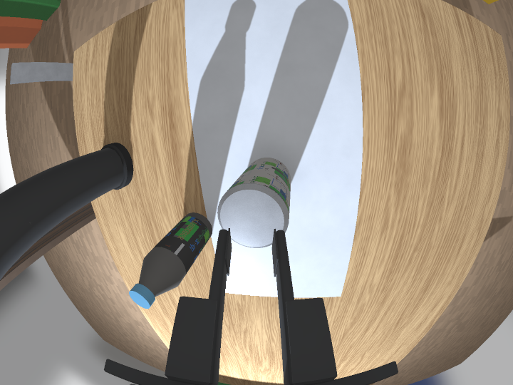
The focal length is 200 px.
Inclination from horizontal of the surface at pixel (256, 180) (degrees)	89 degrees
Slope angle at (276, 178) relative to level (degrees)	90 degrees
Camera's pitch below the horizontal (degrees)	67 degrees
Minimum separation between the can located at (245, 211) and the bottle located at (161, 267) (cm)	9.1 centimetres
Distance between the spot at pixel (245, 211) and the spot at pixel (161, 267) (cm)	13.2 centimetres
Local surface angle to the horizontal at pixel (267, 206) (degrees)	0 degrees
